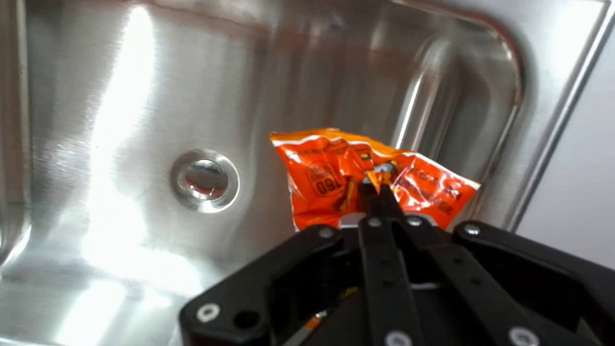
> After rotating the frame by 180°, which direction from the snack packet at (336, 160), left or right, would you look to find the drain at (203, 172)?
Right
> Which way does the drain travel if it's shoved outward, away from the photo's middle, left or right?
Left
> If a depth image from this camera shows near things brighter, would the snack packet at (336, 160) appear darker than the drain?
No
